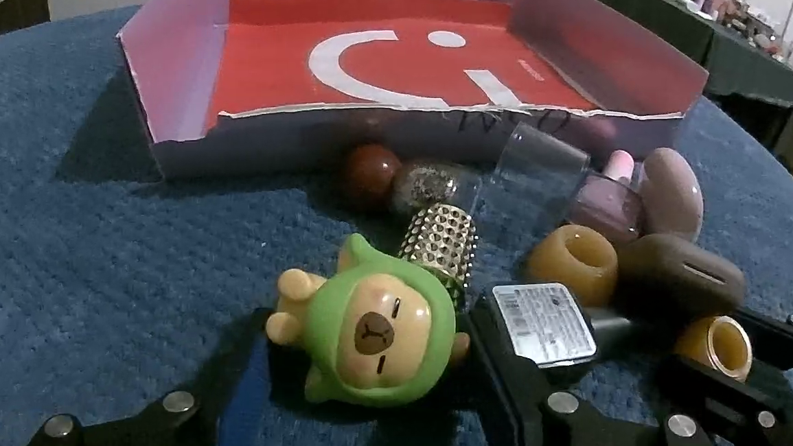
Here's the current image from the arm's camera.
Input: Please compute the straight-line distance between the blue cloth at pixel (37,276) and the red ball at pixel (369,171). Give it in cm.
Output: About 13.6cm, straight-line.
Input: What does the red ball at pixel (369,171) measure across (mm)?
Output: Probably around 19mm.
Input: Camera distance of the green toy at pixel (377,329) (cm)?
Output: Maybe 9.4cm.
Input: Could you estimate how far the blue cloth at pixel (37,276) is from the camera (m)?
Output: It's 0.124m away.
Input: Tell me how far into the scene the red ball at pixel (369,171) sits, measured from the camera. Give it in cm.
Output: About 15.6cm.
